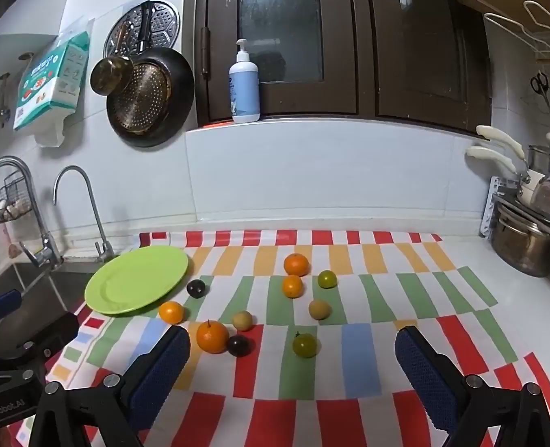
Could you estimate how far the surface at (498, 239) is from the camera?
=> about 41.2 cm
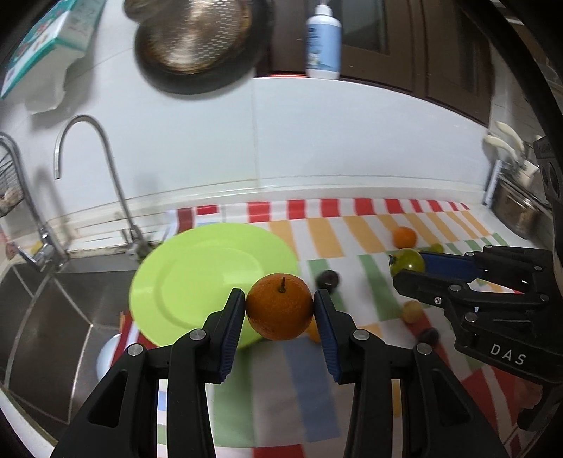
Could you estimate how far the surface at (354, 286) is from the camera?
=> about 26.1 cm
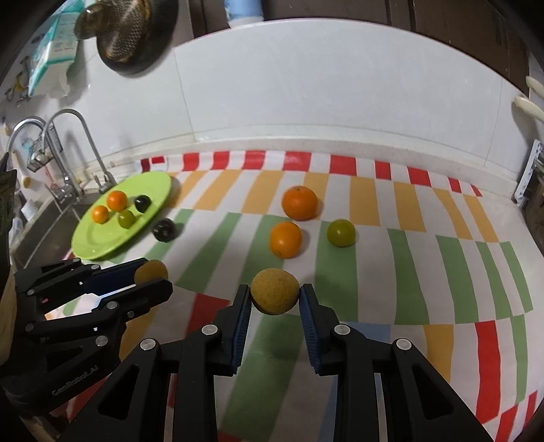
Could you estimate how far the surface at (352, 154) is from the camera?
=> about 31.1 cm
